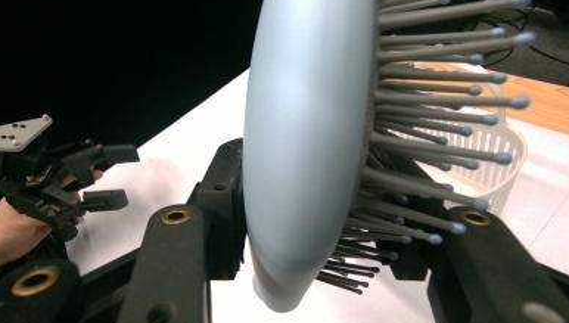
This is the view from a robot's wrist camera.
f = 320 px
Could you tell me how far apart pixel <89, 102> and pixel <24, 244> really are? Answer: ~68.1cm
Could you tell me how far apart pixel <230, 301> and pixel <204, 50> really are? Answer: ~93.7cm
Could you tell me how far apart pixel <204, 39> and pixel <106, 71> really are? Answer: ~31.9cm
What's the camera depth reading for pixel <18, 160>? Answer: The depth is 32.2cm.
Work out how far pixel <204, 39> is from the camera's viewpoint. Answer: Approximately 105.3cm.
